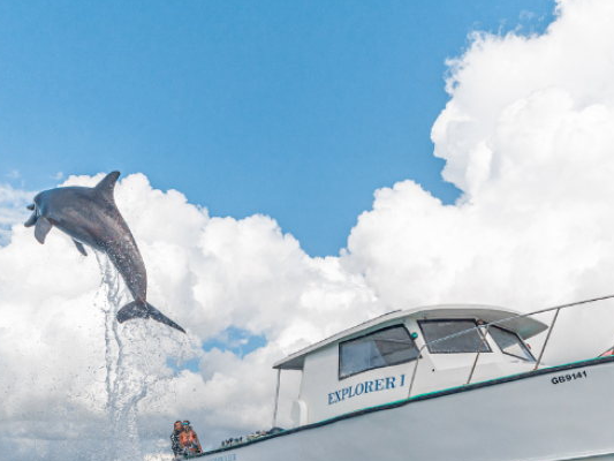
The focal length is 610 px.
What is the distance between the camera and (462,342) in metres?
9.97

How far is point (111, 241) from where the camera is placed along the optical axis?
11984mm

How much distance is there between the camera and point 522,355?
34.1ft

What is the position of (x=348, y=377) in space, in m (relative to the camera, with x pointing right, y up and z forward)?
(0.71, -2.62, 10.11)

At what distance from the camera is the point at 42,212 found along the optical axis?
12270mm

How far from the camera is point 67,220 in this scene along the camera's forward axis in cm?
1185

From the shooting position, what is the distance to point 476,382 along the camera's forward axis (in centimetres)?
845

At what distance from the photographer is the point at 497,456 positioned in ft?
25.8

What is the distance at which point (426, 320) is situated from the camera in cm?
1020

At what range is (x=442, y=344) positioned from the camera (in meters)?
9.89

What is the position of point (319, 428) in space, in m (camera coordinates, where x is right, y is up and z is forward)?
(0.20, -3.15, 9.02)
